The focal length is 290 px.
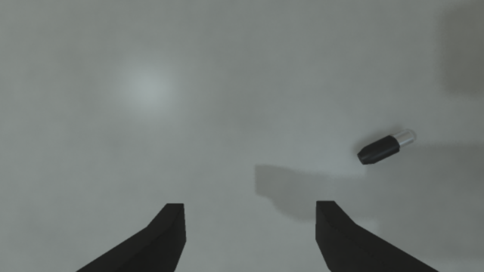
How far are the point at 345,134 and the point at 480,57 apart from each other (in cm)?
11.2

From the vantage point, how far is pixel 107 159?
23.4 centimetres

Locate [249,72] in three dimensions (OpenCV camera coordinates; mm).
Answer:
(5, -48, 220)

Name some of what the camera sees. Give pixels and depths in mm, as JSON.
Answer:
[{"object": "plug", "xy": [385, 147], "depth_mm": 215}]

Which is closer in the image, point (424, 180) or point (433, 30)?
point (433, 30)

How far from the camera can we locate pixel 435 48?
215 mm

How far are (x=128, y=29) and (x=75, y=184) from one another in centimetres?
13.1

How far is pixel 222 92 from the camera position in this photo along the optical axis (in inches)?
8.78

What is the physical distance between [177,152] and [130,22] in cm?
10.3

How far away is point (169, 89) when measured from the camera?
0.732 ft

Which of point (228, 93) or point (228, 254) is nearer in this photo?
point (228, 93)

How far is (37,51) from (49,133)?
6.3 centimetres

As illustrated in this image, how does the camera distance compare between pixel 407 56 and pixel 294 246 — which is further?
pixel 294 246

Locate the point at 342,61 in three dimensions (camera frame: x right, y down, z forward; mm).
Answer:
(75, -56, 218)

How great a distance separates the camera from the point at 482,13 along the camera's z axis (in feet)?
0.691

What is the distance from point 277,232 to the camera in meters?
0.244

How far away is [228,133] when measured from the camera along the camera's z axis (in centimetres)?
22.9

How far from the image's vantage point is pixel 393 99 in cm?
22.3
